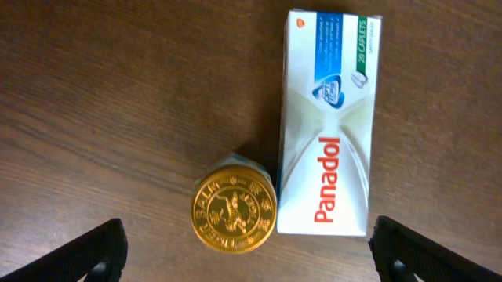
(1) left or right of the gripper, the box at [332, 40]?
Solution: Right, that's it.
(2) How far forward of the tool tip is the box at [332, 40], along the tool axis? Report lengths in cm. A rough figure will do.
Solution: About 7 cm.
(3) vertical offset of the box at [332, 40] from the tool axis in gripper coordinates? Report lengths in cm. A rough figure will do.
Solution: Go 6 cm up.
